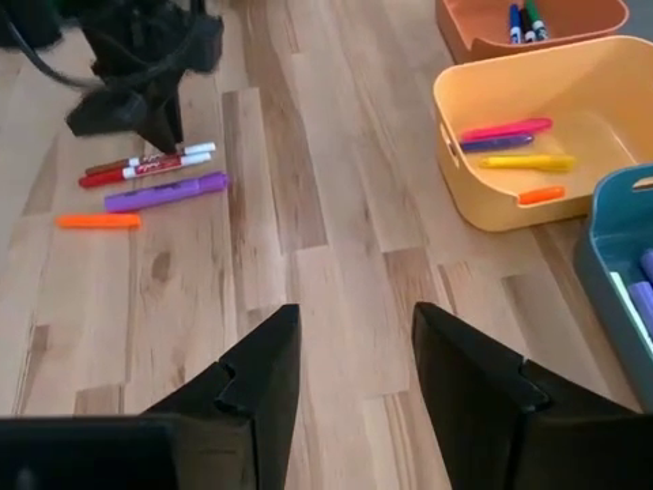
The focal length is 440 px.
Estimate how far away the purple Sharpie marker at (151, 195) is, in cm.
42.6
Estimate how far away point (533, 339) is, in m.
0.341
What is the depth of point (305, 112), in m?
0.489
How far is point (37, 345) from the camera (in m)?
0.373
